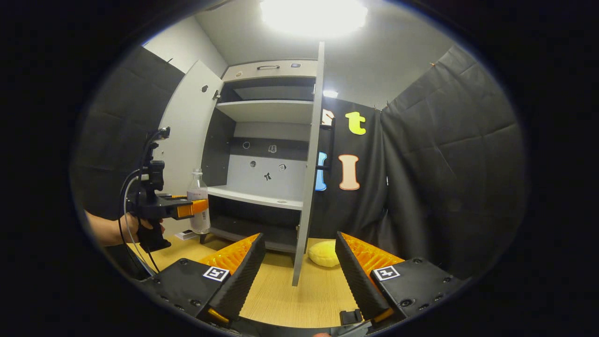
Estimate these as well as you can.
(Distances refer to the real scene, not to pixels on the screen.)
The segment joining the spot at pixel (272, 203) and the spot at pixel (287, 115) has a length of 491 mm.
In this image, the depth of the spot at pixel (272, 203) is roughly 538 mm.
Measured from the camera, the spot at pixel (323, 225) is 1043 mm away.
